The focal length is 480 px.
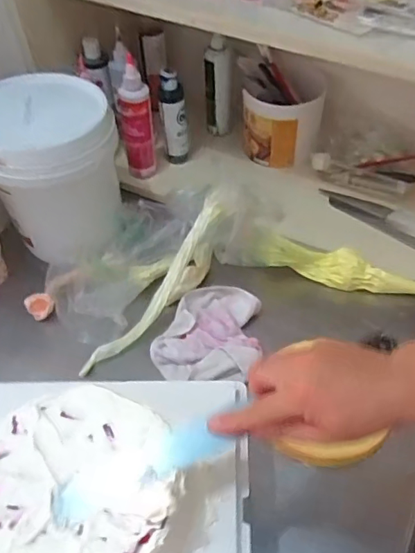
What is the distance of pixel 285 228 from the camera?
862 millimetres

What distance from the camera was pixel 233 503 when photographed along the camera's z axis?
0.403 meters

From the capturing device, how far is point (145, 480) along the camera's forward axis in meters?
0.356

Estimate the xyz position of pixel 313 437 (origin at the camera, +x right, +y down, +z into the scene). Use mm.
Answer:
(84, 131, 355)

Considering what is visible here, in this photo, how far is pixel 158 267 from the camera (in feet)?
2.662

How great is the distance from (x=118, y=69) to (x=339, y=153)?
0.411 metres

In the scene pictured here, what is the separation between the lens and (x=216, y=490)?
0.410 meters

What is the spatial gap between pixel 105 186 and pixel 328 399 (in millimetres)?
579

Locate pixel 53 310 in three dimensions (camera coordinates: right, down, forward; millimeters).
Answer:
(-232, 70, 764)

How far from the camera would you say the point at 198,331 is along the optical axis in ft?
2.351

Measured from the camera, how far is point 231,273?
31.77 inches

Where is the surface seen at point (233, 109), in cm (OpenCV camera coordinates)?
(5.7, -28.5, 104.8)

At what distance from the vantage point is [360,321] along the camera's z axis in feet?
2.506

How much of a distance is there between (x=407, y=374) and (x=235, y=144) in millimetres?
797

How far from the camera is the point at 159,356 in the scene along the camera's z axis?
0.691 m

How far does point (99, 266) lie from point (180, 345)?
0.575 feet

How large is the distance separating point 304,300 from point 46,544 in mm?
562

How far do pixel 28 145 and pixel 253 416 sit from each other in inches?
20.27
